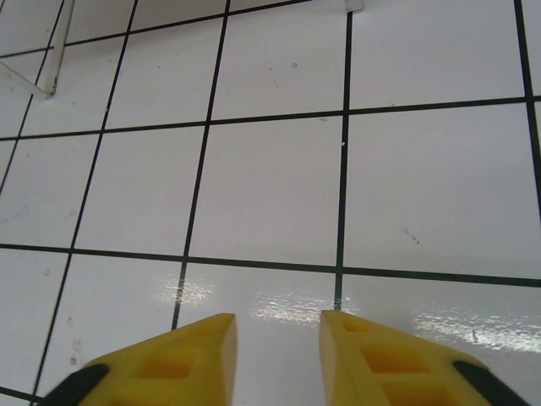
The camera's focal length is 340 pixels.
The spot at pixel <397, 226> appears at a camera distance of 18.5cm.
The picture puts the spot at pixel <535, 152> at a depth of 17.5cm.
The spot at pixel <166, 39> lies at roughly 28.6cm from the camera.
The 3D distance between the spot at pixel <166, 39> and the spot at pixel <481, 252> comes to 28.4cm.
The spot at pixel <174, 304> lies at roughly 21.3cm from the camera.
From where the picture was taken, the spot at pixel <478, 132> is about 18.7cm away.
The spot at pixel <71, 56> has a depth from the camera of 32.0cm.
